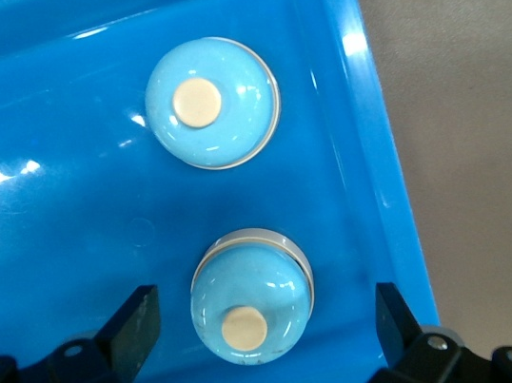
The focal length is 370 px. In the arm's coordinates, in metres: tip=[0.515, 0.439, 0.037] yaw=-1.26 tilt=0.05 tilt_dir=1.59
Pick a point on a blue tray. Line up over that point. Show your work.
Blue tray: pixel (95, 214)
Going straight down, the gripper lands at: (268, 285)
Offset right in the picture ≈ -0.097 m
Offset up in the picture ≈ 0.025 m
Picture right, in the arm's axes = (cos(yaw), sin(yaw)) = (cos(-1.26), sin(-1.26)) = (0.306, -0.952)
Picture up, in the arm's axes = (-sin(yaw), cos(yaw)) = (0.952, 0.306)
Move = offset right × picture right + offset up × picture up = -0.097 × (0.306, -0.952) + 0.025 × (0.952, 0.306) = (-0.006, 0.100) m
Target = tip + move = (0.515, 0.439) + (-0.006, 0.100) = (0.509, 0.539) m
Distance to move = √((-0.006)² + 0.100²) = 0.100 m
Lined up already (within 0.02 m)? 0.100 ≥ 0.02, so no
